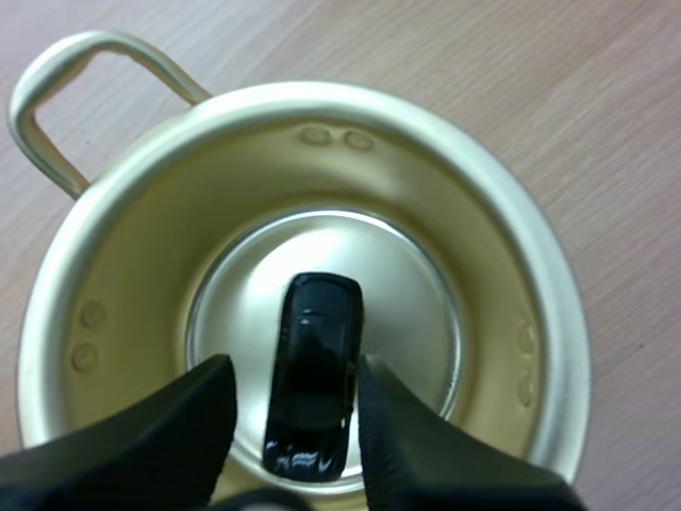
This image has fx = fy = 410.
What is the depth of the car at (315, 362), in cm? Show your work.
Real size ≈ 6.0 cm
Opposite edges: (301, 480), (327, 274)
Apparent size = sqrt((327 - 301)^2 + (480 - 274)^2) = 208 px
Distance = focal length * real size / apparent size = 410 * 6.0 / 208 = 11.8 cm
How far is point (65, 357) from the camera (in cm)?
12.7
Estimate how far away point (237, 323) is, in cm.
18.5
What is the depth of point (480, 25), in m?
0.201
